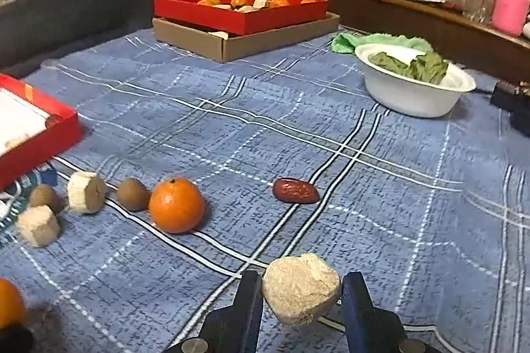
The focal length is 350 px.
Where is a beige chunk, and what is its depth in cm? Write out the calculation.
Location: (303, 286)
Endpoints: (269, 306), (329, 266)
Size in pixels = √((329 − 269)² + (306 − 266)²) = 72 px
Real size ≈ 2.5 cm
Distance from the camera = focal length × real size / size in pixels = 350 × 2.5 / 72 = 12.2 cm
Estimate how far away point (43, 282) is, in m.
0.16
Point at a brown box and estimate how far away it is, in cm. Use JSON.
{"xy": [218, 48], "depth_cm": 45.2}
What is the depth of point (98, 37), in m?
1.05
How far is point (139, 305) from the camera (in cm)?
16.5
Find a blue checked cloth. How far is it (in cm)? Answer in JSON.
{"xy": [497, 259], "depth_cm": 21.5}
